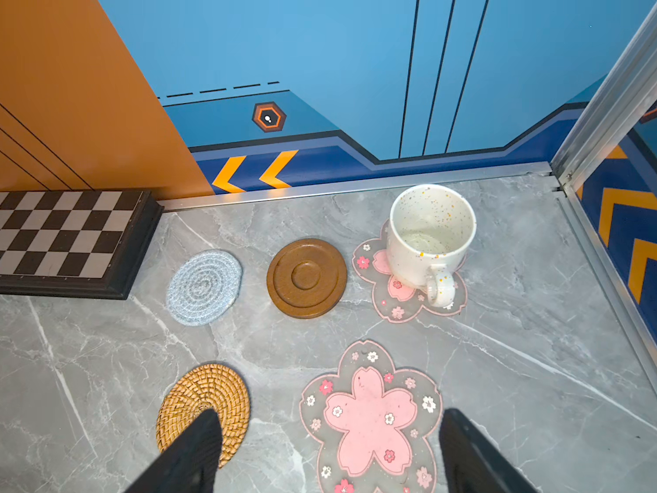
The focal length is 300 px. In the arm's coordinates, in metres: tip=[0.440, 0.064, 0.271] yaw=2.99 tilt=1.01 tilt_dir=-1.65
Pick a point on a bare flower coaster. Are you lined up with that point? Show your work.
Bare flower coaster: pixel (369, 423)
Where the gripper would land if lowered straight down: (358, 441)
Gap right in the picture: about 0.012 m
Gap up in the picture: about 0.015 m
Picture right, in the arm's axes = (cos(yaw), sin(yaw)) = (cos(2.99), sin(2.99)) = (-0.989, 0.151)
Picture up, in the arm's axes = (-sin(yaw), cos(yaw)) = (-0.151, -0.989)
Move = gap right * picture right + gap up * picture up = 0.012 * (-0.989, 0.151) + 0.015 * (-0.151, -0.989) = (-0.014, -0.013) m
Target = tip + move = (0.440, 0.064) + (-0.014, -0.013) = (0.426, 0.051) m
Distance to move = sqrt((-0.014)^2 + (-0.013)^2) = 0.019 m
Lined up (within 0.02 m)? 0.019 < 0.02, so yes
